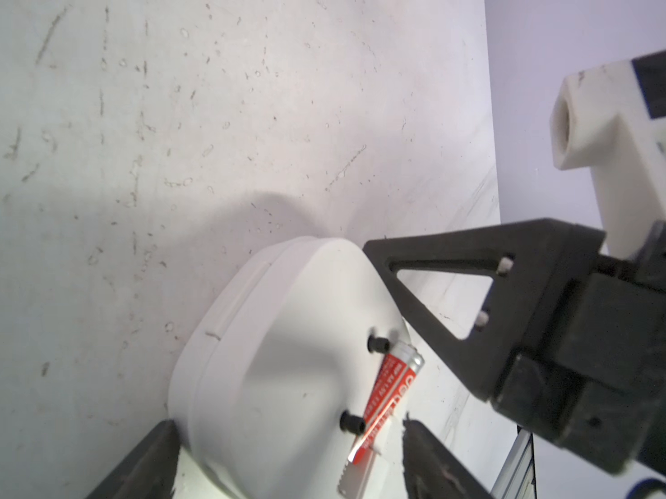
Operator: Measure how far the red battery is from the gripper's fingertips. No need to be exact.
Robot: 0.06 m
